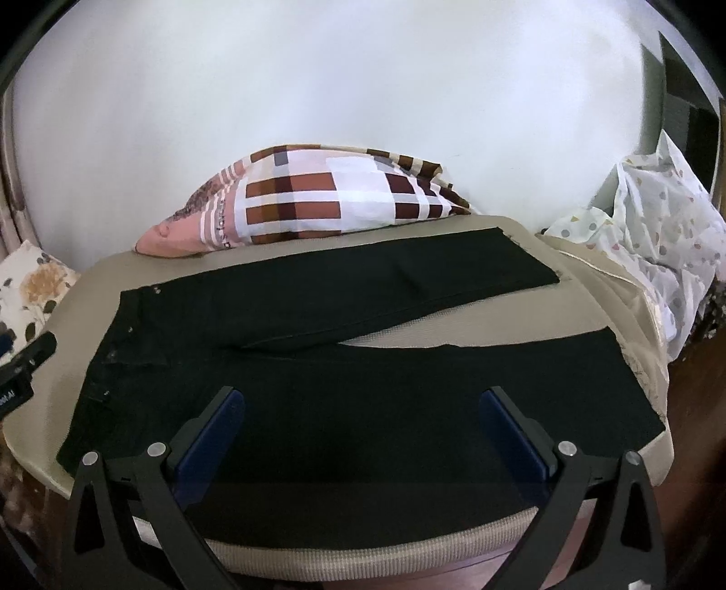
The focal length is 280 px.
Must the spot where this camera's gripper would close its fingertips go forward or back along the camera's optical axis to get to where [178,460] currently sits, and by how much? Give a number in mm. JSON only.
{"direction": "back", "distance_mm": 69}

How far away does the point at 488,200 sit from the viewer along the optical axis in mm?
698

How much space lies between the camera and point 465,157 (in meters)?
0.616

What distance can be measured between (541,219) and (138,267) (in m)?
1.147

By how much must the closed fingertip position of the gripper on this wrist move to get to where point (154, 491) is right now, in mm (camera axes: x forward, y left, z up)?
(-84, 54, -11)

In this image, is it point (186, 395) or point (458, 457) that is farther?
point (186, 395)

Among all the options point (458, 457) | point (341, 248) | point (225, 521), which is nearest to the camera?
point (225, 521)

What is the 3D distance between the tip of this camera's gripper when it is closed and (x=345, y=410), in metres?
0.146

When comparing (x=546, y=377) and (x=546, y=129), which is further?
(x=546, y=129)

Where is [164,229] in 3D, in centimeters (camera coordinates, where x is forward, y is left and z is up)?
(48.1, 43.0, 17.1)

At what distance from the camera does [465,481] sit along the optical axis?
0.658 ft

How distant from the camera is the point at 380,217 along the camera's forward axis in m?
0.522

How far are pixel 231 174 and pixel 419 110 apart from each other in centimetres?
48.0

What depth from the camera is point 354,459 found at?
22.3 cm

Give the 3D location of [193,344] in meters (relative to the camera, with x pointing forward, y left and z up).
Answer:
(0.313, 0.218, -0.046)

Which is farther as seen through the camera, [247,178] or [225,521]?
[247,178]

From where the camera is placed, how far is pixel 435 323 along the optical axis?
35.3 centimetres

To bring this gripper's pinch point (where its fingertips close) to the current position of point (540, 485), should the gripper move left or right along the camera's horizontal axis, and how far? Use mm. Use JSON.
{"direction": "right", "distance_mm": 51}

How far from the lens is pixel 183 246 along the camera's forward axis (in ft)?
1.563

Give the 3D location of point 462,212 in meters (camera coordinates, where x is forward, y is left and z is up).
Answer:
(0.600, -0.236, 0.225)

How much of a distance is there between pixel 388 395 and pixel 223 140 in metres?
0.669

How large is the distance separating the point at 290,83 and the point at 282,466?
0.704 metres

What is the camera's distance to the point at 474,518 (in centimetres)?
17.4

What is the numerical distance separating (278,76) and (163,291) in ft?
1.712

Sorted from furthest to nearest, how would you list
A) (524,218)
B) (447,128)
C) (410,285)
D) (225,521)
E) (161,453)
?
(524,218), (447,128), (410,285), (225,521), (161,453)

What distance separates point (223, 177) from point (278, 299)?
1.419 ft

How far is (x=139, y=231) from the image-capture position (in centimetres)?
64.0
